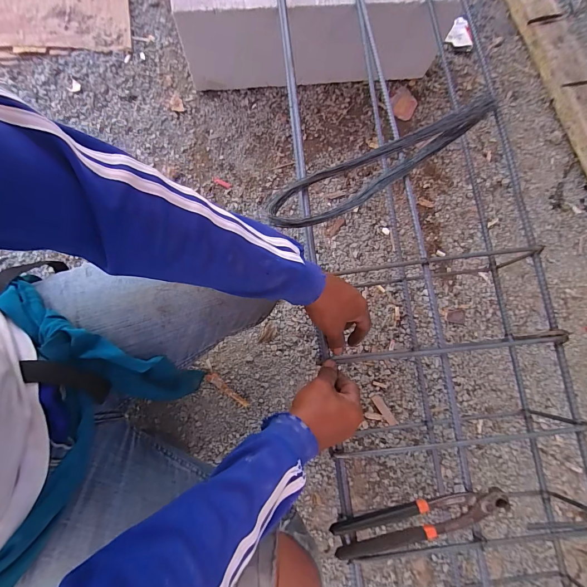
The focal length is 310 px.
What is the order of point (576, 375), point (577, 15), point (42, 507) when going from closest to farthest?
1. point (42, 507)
2. point (576, 375)
3. point (577, 15)

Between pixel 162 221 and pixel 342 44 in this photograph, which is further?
pixel 342 44

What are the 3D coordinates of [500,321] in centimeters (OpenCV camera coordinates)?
(47.7, 6.5, 72.6)

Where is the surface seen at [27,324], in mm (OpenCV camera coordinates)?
(-293, 34, 346)

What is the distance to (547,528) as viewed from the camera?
0.403 meters

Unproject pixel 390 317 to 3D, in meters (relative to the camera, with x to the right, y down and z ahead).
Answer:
(0.220, 0.054, 0.713)

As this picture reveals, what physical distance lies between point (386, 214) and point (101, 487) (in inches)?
28.90

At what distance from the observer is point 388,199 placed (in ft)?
2.554

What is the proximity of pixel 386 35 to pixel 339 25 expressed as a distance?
133 millimetres

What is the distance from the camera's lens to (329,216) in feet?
1.492

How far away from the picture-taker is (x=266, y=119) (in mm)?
784

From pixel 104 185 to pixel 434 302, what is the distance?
2.265ft

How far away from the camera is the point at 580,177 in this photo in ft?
2.673

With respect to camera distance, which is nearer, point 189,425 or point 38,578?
point 38,578

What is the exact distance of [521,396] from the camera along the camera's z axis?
705mm

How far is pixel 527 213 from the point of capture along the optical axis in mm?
788

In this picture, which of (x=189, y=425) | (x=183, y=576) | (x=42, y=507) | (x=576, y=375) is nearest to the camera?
(x=183, y=576)

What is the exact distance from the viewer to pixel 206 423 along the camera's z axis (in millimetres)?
651

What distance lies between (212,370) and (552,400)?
0.750 meters

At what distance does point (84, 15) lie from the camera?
74.9cm

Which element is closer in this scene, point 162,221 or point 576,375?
point 162,221

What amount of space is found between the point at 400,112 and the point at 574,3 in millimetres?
679

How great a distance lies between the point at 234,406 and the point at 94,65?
33.88 inches
